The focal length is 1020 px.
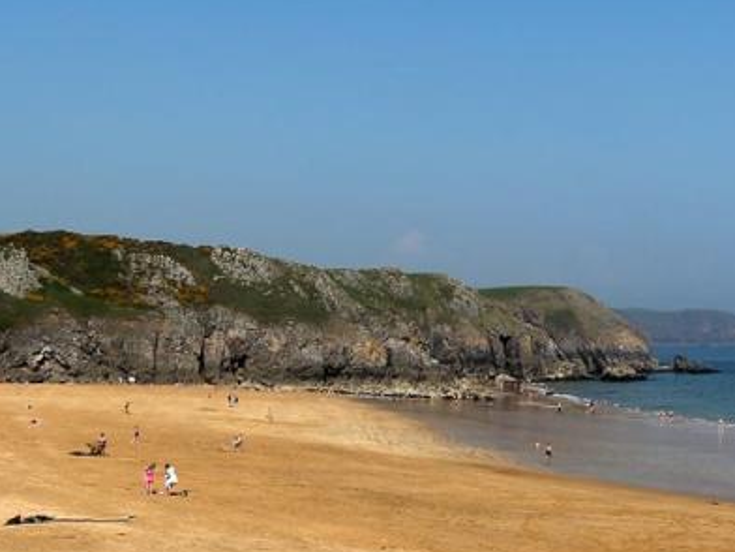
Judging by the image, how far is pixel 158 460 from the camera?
140ft

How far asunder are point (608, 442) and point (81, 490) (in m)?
35.5

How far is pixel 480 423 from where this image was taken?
228 ft

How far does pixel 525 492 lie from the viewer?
3779 cm

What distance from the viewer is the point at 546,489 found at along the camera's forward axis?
3918 centimetres

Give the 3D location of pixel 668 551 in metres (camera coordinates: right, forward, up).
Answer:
(8.38, 27.41, -7.66)

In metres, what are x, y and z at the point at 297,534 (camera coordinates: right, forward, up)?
(-1.85, 27.69, -7.01)

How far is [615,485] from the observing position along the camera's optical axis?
42313mm

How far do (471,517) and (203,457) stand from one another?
16.3m

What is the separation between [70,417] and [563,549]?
36.5m

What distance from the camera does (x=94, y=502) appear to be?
31.3 meters

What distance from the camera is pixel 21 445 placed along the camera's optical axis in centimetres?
4351

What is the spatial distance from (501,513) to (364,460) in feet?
46.5

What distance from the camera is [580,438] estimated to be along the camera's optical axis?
61.6 m

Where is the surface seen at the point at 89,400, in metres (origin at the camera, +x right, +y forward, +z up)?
(-17.52, 67.26, -8.10)

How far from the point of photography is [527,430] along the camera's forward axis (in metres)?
66.0
